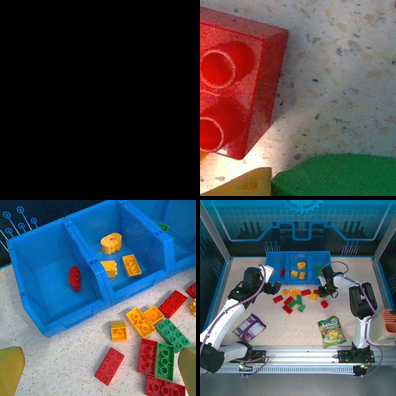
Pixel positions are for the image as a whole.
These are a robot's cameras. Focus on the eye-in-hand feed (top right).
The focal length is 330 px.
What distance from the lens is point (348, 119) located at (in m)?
0.094

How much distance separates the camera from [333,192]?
0.078 meters

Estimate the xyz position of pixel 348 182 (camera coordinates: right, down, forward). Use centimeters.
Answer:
(1.3, 2.1, 8.2)

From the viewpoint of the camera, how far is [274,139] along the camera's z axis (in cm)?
10.2

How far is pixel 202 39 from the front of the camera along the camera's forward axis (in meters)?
0.078

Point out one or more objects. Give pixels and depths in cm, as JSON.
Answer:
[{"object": "red brick", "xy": [202, 80], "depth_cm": 8.1}, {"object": "green brick", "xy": [339, 192], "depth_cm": 7.8}]

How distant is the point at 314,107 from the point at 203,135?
0.102 ft

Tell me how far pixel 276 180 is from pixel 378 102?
0.112ft

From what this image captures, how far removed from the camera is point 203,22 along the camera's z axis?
7.7cm

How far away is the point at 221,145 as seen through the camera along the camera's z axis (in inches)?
3.05

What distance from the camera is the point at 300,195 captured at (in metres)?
0.077

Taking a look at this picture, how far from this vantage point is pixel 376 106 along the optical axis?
0.091m

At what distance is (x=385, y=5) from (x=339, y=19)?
0.013m

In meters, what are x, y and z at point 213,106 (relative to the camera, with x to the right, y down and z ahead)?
(-0.020, 0.002, 0.080)
